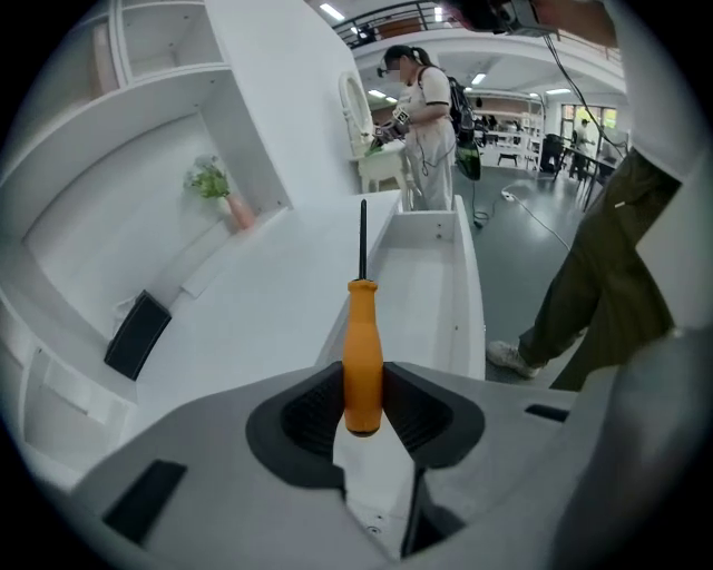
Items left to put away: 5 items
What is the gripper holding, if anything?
An orange-handled screwdriver
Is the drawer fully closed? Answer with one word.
No
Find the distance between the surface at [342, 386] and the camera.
4.0 inches
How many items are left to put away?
5 items
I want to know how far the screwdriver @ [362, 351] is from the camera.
4.1 inches
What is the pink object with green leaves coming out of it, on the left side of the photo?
It is a pink vase with a green plant in it.
